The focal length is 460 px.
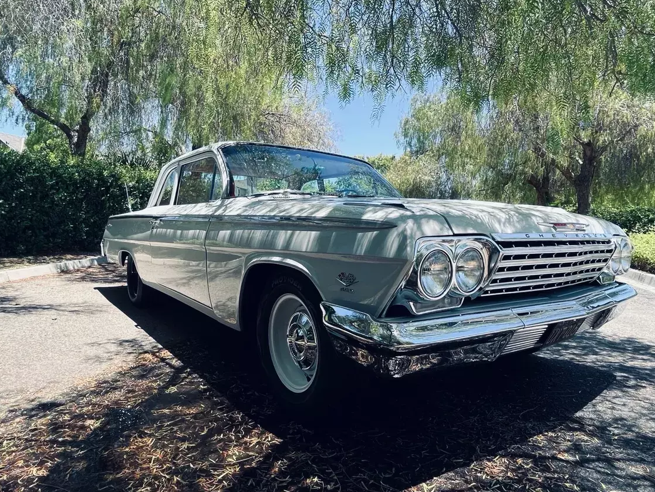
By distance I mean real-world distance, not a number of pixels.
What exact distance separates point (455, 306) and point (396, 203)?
691mm

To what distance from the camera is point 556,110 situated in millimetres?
3961

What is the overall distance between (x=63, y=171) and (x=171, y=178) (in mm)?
6362

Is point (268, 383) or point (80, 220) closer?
point (268, 383)

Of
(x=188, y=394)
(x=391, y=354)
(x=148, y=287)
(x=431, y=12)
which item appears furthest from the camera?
(x=148, y=287)

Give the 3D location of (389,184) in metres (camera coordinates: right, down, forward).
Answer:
(0.56, -0.55, 4.13)

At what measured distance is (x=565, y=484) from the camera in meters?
2.07

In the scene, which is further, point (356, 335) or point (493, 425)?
point (493, 425)

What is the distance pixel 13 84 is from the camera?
11.0 meters

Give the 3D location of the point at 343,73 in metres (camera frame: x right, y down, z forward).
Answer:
(0.16, -1.71, 4.51)

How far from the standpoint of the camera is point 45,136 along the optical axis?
1731cm

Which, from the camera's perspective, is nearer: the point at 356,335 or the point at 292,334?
the point at 356,335

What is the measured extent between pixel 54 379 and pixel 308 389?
1971 millimetres

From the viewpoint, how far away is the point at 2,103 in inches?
472

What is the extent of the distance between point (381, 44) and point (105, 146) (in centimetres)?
1185

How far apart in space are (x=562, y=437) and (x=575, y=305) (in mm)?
715

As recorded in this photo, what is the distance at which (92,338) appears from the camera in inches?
167

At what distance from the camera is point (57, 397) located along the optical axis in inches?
116

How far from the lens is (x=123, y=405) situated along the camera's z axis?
9.28ft

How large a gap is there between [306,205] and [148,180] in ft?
35.1

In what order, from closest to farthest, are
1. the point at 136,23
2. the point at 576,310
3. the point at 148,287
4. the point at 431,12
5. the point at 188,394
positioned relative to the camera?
the point at 576,310 → the point at 188,394 → the point at 431,12 → the point at 148,287 → the point at 136,23

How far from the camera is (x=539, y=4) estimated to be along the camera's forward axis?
3435 mm

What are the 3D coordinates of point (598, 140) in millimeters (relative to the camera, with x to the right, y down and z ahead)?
(8869, -3453, 14840)
